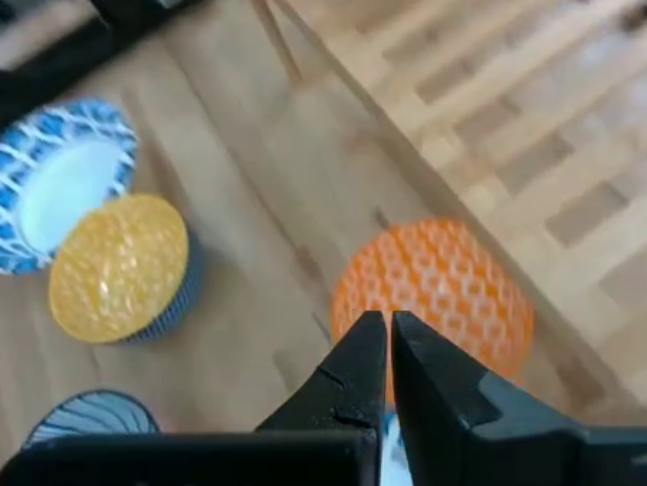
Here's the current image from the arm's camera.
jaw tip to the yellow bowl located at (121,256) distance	345 mm.
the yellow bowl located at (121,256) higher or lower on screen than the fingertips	Higher.
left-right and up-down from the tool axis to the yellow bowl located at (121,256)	Left by 200 mm, down by 80 mm.
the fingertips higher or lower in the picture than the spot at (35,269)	Lower.
